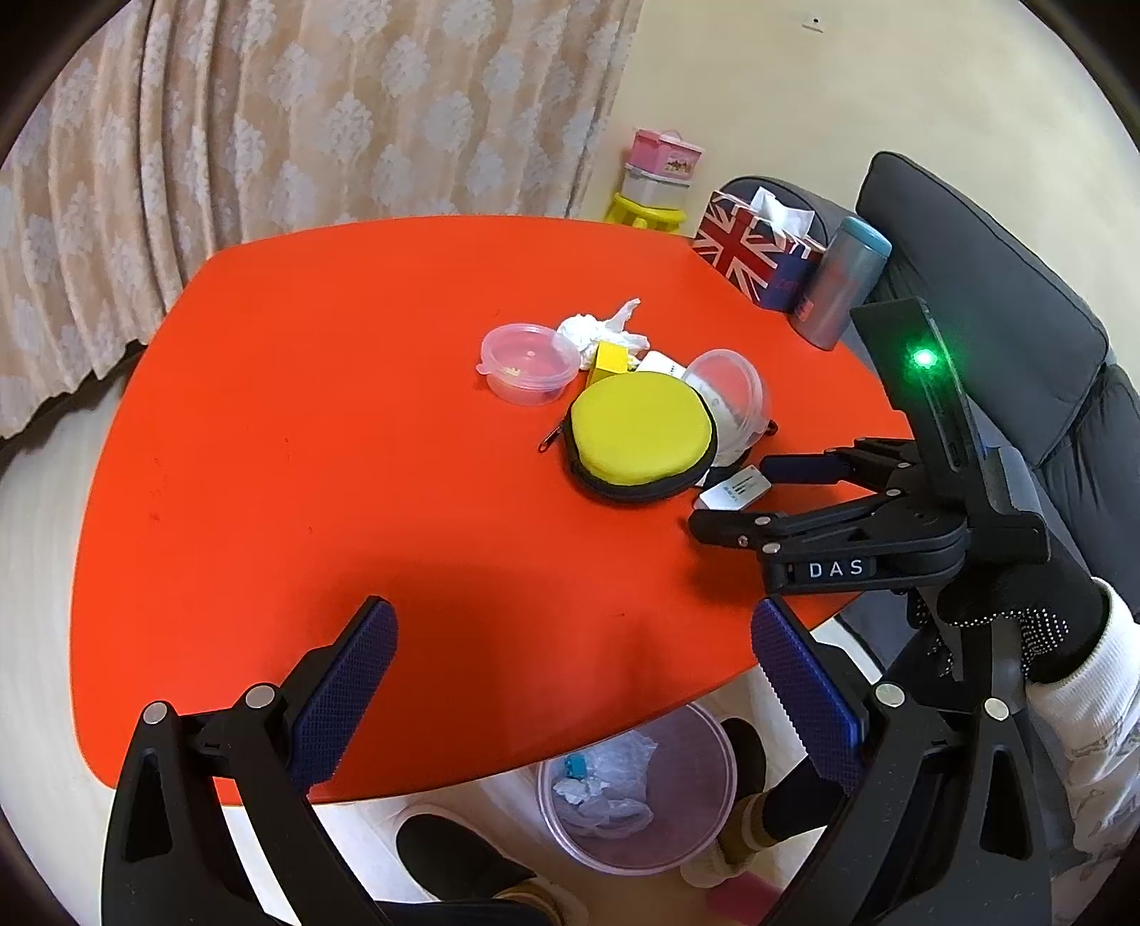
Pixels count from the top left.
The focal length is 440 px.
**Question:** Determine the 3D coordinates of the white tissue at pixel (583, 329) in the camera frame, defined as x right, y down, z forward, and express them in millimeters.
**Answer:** (6, -98, 270)

